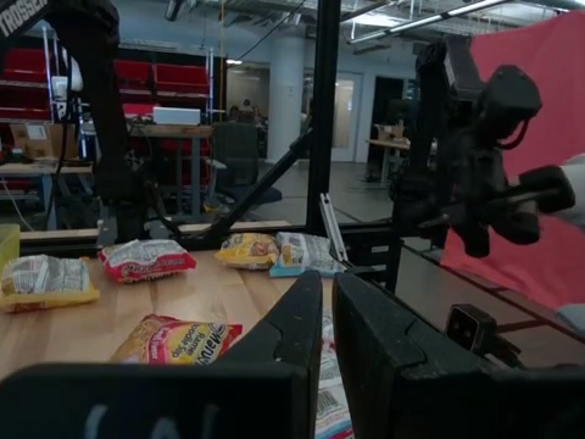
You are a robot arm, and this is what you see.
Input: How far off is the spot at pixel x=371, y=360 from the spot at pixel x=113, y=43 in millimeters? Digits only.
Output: 661
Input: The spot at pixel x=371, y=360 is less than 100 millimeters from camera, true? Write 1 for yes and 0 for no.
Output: 1
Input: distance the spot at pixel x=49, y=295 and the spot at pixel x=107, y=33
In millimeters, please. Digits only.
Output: 379
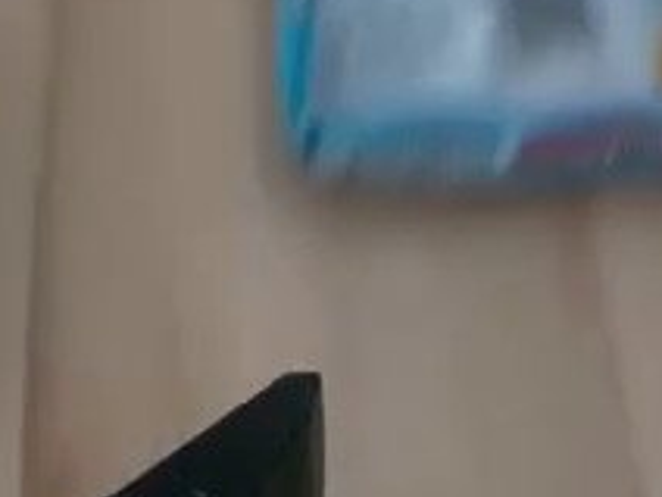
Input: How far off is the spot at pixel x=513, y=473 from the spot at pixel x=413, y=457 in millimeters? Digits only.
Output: 25
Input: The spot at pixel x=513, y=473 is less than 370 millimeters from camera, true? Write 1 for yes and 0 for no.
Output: 1
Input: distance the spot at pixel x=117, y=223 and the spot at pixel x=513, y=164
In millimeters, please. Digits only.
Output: 97
